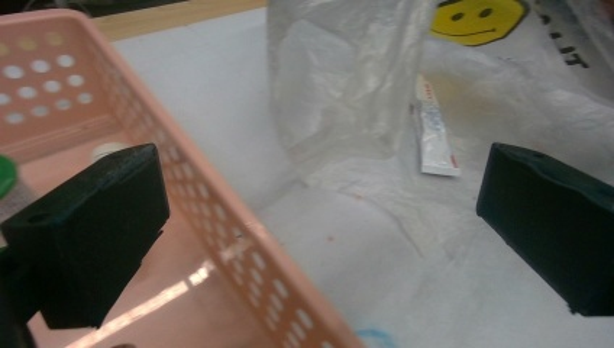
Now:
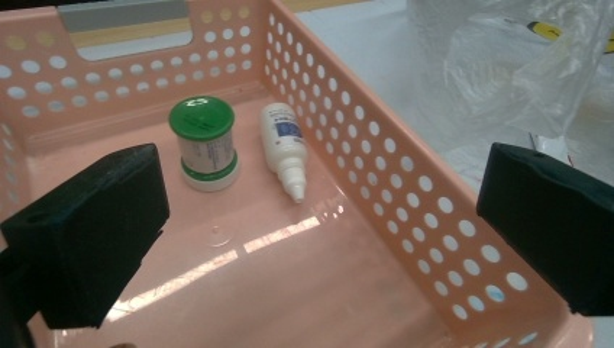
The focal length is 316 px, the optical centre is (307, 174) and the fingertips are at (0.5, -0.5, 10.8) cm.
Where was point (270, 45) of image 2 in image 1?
[101, 75]
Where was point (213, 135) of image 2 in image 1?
out of view
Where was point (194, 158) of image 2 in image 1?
out of view
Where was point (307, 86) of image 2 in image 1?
[137, 122]
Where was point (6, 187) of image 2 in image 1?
out of view
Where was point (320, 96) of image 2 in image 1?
[147, 134]
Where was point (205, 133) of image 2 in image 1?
out of view
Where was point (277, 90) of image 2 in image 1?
[123, 125]
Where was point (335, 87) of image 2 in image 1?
[152, 126]
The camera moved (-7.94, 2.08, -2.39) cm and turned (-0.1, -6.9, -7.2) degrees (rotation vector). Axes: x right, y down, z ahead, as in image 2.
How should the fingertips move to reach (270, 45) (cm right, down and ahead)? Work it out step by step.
Match in image 1: (101, 75)
Lens distortion: small
Without the rotation = (101, 75) rotated by (0.1, 6.9, 7.2) degrees = (164, 60)
Parallax in x = 164 - 270 = -106 px
Pixels from centre = 164 - 307 = -143 px
Depth = (focal length * move right - pixels from centre * move ahead) / parallax = (316 * (-7.94) - (-143) * (-2.39)) / (-106) = (-2509.04 - 341.77) / (-106) = -2850.81 / (-106) = 26.9 cm
Right of the camera = (x - centre x) * depth / focal length = (270 - 307) * 26.9 / 316 = -3.1 cm
Down from the camera = (y - centre y) * depth / focal length = (45 - 174) * 26.9 / 316 = -11.0 cm
From the fingertips = (right, down, depth) - fingertips = (-3.1, -11.0, 26.9) - (0.5, -0.5, 10.8) = (-3.6, -10.5, 16.1) cm
Is that point where the fingertips would close? no
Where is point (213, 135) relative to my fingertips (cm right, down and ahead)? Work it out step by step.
Match in image 1: out of view, so can't triangulate
Depth ~ 18.7 cm
Right of the camera = (x - centre x) * depth / focal length = (213 - 307) * 18.7 / 316 = -5.6 cm
Down from the camera = (y - centre y) * depth / focal length = (135 - 174) * 18.7 / 316 = -2.3 cm
From the fingertips = (right, down, depth) - fingertips = (-5.6, -2.3, 18.7) - (0.5, -0.5, 10.8) = (-6.1, -1.8, 7.9) cm
Is that point where the fingertips would close? no
